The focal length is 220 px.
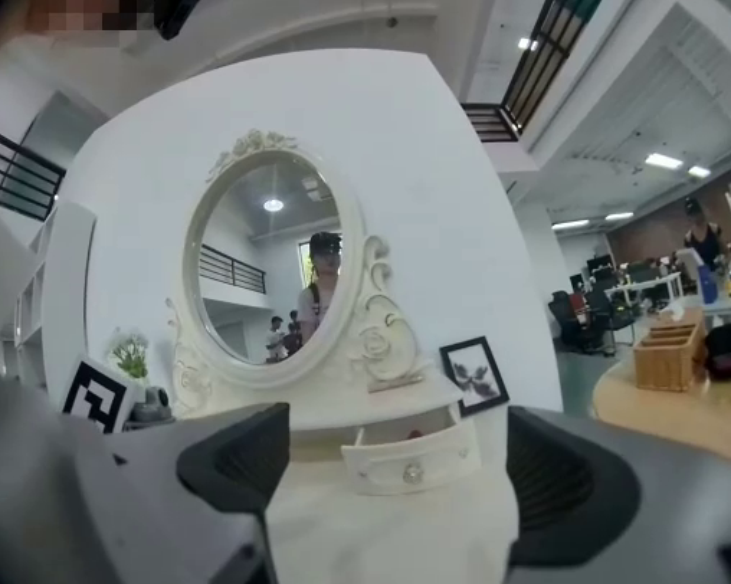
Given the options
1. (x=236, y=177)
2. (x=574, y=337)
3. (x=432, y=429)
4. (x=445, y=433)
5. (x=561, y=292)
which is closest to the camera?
(x=445, y=433)

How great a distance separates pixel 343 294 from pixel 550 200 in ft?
15.272

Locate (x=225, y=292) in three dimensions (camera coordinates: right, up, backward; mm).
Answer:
(-385, -1, -553)

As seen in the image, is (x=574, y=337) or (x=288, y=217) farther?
(x=574, y=337)

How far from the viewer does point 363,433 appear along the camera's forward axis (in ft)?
0.938

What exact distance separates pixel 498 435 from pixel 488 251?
16.25 inches

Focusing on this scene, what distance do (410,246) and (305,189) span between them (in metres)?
0.320

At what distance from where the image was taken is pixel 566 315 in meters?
2.583

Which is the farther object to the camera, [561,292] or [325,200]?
[561,292]

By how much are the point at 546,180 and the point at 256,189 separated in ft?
12.349

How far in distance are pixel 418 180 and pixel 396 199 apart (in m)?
0.085

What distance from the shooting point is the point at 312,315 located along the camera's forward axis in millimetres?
488

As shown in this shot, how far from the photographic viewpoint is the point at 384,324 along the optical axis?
0.444m

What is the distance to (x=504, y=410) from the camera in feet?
1.135

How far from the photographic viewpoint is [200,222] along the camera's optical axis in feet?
1.863

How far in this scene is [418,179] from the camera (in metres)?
0.536

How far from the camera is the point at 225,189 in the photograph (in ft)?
1.950

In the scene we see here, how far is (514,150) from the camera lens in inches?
84.81

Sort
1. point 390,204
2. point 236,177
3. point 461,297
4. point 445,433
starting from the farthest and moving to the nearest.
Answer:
point 236,177, point 390,204, point 461,297, point 445,433

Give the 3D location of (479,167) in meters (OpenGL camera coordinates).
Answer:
(0.319, 0.363, -0.522)

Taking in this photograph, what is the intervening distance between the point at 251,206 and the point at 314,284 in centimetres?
32.9

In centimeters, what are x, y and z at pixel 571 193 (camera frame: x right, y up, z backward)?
(367.4, 185.0, -272.0)

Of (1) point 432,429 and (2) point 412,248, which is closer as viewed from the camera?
(1) point 432,429
